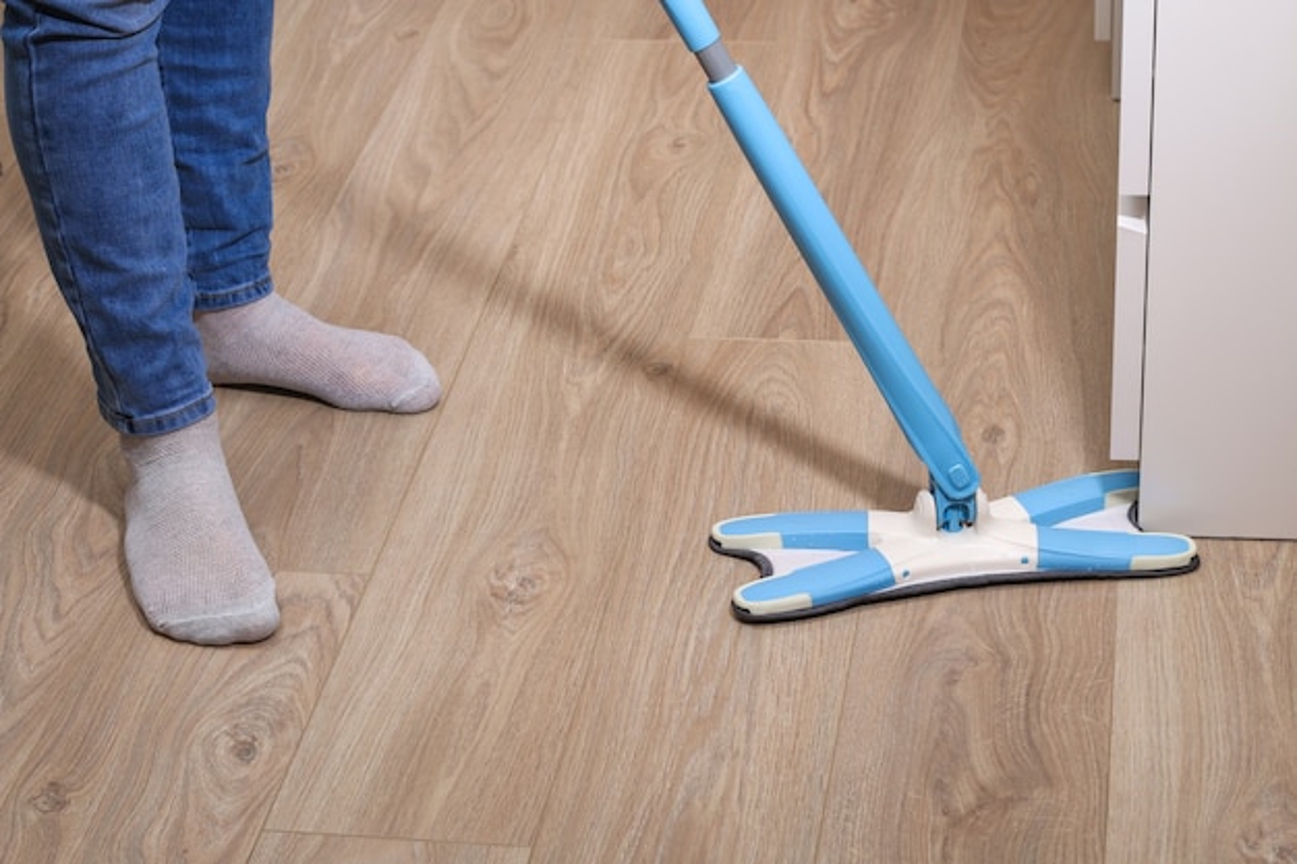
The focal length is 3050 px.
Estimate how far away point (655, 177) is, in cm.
282.1
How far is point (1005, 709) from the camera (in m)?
2.217
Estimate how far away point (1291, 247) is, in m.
2.181
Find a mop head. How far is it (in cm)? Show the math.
Location: (943, 558)
Opposite edges: (715, 550), (1192, 541)
Size in pixels = sqrt((1192 - 715)**2 + (550 - 541)**2) = 477 px
Real size ~ 36.0 cm
Distance from the camera = focal length * real size / size in pixels = 3050 * 36.0 / 477 = 230.2 cm
